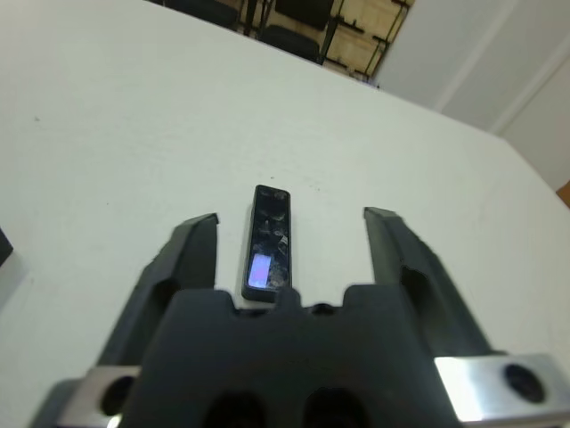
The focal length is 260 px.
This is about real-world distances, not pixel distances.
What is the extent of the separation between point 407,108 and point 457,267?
1.362 feet

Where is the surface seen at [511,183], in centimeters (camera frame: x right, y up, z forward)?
(36.8, 7.7, 44.4)

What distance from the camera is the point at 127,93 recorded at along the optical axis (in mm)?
256

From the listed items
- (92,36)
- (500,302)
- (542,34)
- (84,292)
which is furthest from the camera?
(542,34)

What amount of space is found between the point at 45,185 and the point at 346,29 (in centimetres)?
262.4

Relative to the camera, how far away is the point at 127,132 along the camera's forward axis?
217 mm

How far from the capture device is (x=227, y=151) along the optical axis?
245mm

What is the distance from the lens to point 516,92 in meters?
2.066

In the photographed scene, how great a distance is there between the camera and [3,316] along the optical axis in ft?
0.353

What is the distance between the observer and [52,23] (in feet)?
1.008

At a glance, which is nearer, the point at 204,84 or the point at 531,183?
the point at 204,84

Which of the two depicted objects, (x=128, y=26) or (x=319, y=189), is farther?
(x=128, y=26)

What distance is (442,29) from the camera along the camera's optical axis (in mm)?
2011

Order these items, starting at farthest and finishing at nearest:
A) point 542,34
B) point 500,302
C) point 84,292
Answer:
point 542,34 → point 500,302 → point 84,292

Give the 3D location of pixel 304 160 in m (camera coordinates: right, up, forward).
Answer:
(0.010, 0.071, 0.276)

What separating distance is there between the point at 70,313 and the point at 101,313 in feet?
0.039

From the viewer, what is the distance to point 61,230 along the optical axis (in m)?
0.142

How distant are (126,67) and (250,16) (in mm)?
2310

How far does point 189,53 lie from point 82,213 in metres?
0.319

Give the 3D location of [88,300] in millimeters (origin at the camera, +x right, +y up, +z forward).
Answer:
(-97, -34, 123)

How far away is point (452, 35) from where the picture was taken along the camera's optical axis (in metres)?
2.009

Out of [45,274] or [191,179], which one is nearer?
[45,274]

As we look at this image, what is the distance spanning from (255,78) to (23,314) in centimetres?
37.8
